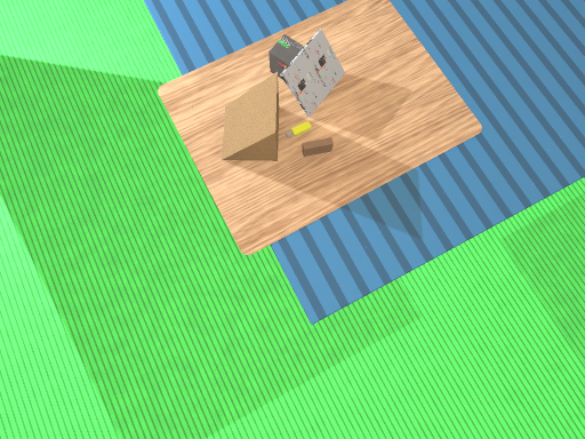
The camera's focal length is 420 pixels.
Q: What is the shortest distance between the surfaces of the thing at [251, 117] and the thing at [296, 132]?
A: 0.015 m
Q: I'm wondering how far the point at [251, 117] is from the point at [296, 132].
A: 0.107 m
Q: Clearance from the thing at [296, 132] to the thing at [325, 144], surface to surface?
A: 0.034 m
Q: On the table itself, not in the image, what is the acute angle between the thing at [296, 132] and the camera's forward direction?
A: 61 degrees
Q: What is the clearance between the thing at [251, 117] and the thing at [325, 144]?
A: 0.051 m
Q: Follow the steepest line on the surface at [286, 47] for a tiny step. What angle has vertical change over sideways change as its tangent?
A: 0 degrees
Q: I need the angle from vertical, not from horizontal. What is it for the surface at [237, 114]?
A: 43 degrees
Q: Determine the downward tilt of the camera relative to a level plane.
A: 74 degrees
